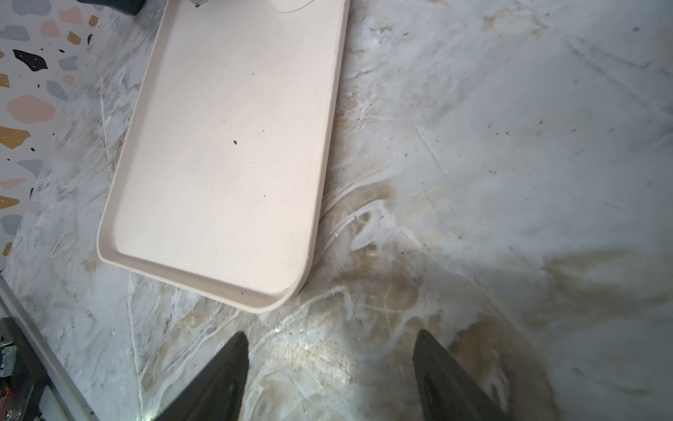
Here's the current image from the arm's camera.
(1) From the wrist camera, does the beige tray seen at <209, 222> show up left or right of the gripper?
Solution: Left.
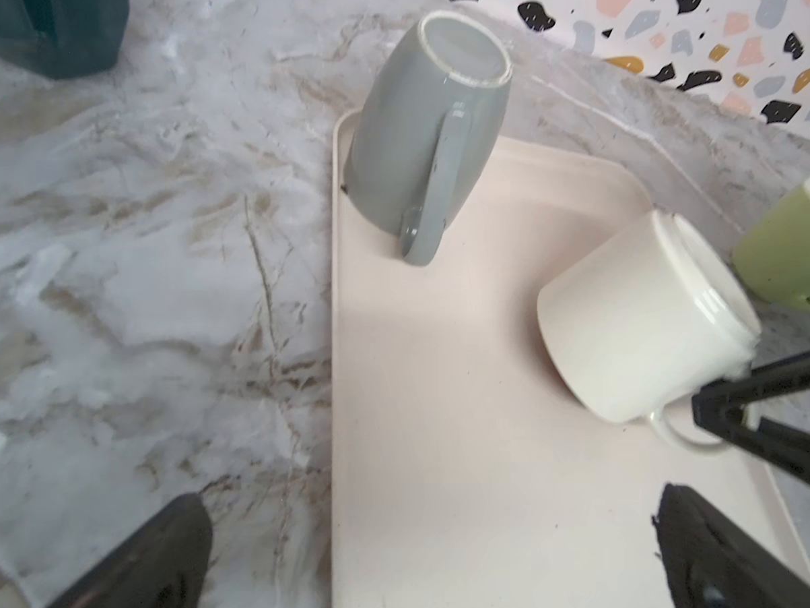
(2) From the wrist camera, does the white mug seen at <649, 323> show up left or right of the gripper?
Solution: Right.
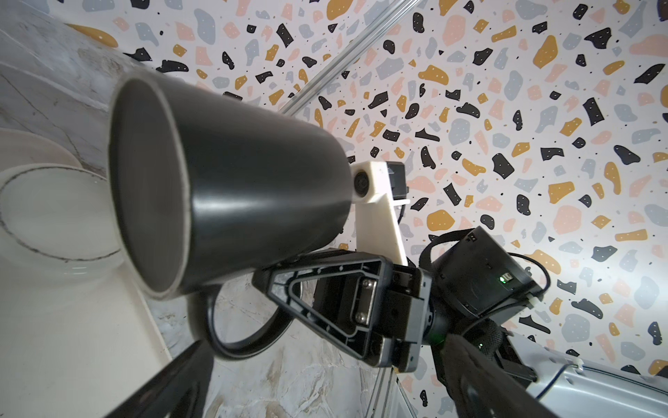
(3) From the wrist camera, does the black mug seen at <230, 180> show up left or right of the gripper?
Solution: Left.
